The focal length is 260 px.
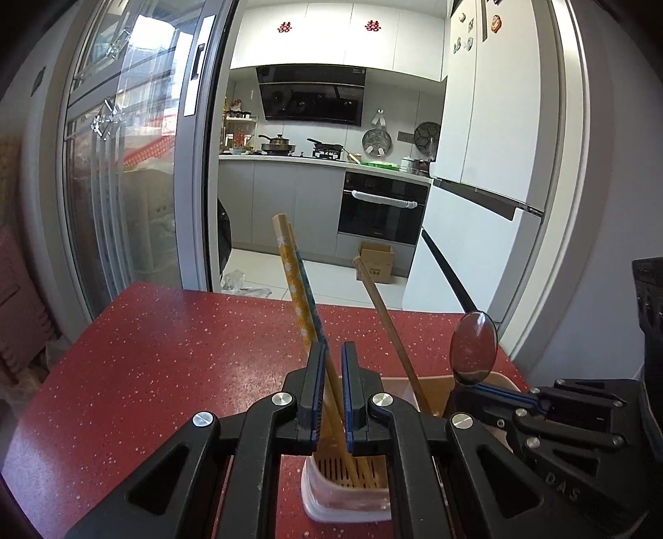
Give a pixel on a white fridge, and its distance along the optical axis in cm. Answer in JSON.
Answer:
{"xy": [476, 207], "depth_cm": 64.2}

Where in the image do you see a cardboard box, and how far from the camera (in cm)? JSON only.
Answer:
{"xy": [376, 262], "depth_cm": 174.1}

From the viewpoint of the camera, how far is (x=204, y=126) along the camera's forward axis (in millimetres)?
335

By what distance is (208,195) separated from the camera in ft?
1.381

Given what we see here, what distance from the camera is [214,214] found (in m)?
0.462

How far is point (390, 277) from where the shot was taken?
1.904m

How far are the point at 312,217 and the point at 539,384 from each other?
1711 mm

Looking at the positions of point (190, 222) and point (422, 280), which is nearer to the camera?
point (190, 222)

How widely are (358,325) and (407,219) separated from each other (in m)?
1.503

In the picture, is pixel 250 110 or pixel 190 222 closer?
pixel 190 222

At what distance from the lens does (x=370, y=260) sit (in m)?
1.732

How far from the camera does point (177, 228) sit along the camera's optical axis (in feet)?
1.402

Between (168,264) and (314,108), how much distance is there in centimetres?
194.7

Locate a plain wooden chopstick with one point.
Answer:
(385, 315)

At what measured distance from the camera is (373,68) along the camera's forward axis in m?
1.346

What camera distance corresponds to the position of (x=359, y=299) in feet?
5.223

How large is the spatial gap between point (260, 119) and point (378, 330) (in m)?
2.325

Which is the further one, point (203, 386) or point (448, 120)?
point (448, 120)

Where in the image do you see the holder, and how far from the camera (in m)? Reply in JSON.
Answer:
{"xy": [347, 489], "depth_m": 0.090}

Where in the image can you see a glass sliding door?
(124, 166)

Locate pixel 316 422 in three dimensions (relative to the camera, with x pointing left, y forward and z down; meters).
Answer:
(0.006, 0.074, 0.044)

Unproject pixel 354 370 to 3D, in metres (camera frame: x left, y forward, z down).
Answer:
(-0.008, 0.096, 0.034)
